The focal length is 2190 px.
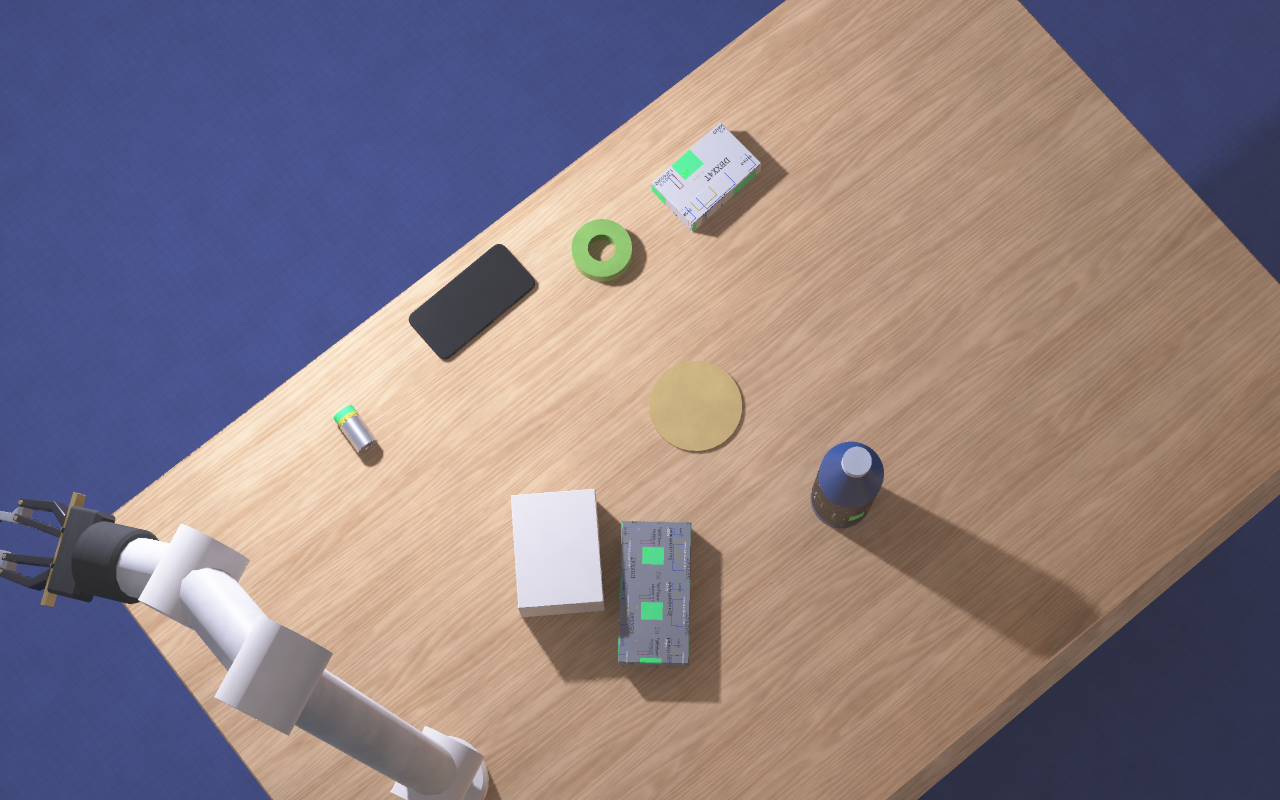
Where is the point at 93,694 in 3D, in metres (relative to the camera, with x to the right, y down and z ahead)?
(-0.800, 0.431, 3.200)

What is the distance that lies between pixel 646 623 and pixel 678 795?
18.9 centimetres

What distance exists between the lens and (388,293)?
3345 mm

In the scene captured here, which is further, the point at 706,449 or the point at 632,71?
the point at 632,71

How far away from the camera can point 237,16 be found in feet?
11.336

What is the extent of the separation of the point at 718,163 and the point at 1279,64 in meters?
1.320

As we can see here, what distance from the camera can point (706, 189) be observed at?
2.502 m

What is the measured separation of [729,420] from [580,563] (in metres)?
0.247

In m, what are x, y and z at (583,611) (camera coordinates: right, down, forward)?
(-0.062, 0.233, 2.408)

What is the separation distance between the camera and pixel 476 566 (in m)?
2.428

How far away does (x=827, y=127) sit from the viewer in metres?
2.551

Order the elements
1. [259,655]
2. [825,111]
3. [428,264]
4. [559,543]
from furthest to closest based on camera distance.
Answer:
[428,264], [825,111], [559,543], [259,655]

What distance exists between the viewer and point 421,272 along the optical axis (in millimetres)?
3353

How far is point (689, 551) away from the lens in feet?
7.861

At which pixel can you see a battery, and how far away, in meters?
(355, 429), 2.440 meters

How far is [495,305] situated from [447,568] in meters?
0.306

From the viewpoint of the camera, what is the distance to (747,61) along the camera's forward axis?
2571mm

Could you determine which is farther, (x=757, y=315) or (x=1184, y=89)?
(x=1184, y=89)
